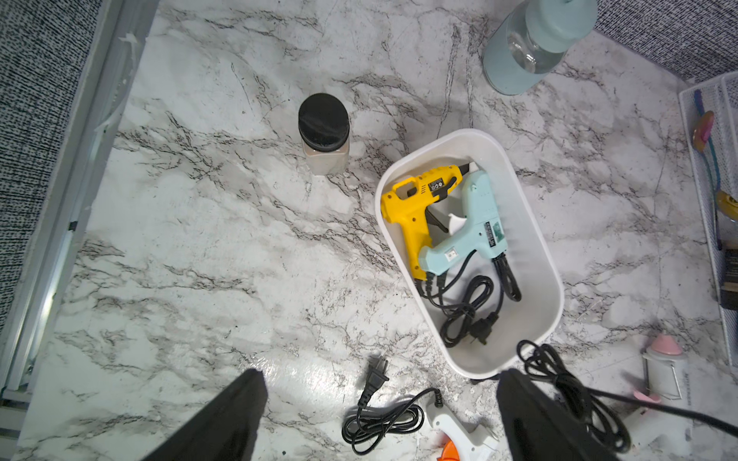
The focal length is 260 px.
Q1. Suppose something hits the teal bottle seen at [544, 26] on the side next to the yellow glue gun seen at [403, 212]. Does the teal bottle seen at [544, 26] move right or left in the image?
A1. Right.

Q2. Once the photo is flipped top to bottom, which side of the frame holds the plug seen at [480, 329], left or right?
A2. Right.

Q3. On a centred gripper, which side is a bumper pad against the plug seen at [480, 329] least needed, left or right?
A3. Left.

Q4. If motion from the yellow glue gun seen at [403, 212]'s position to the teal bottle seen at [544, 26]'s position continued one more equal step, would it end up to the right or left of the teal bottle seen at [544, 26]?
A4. Right.

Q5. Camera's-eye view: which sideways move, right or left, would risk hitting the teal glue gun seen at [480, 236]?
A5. Right.

